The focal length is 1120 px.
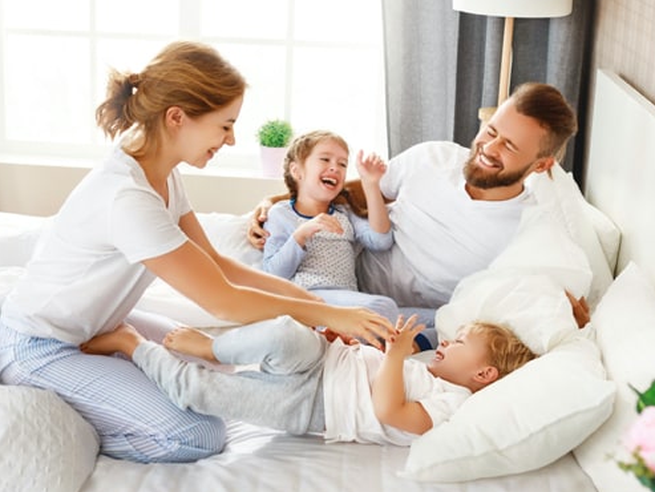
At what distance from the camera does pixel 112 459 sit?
200cm

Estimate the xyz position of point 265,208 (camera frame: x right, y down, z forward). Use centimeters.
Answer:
(-17, -10, 295)

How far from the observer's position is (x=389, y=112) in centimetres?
380

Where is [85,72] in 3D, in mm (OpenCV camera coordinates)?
(-922, -661, 4247)

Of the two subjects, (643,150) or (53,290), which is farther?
(643,150)

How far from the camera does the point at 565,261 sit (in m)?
2.44

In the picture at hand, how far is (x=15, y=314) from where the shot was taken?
2.15 m

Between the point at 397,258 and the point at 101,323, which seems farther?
the point at 397,258

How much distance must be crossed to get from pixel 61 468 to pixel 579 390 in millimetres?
876

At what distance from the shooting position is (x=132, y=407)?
79.7 inches

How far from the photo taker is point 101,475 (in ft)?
6.26

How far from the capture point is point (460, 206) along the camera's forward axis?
2.70m

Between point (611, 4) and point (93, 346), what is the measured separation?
1.94 meters

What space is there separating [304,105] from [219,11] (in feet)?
1.54

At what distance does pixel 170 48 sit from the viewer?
2.12m

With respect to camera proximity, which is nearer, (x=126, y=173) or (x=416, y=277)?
(x=126, y=173)

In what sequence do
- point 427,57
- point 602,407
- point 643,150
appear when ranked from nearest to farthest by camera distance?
point 602,407
point 643,150
point 427,57

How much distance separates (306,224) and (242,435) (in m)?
0.69

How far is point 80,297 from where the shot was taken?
210 centimetres

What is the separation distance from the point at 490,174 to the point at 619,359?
0.71 metres

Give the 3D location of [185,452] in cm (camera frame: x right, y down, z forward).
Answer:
(-25, 37, 199)

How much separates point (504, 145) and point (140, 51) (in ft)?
6.66

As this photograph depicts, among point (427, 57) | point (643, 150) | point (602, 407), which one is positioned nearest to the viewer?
point (602, 407)
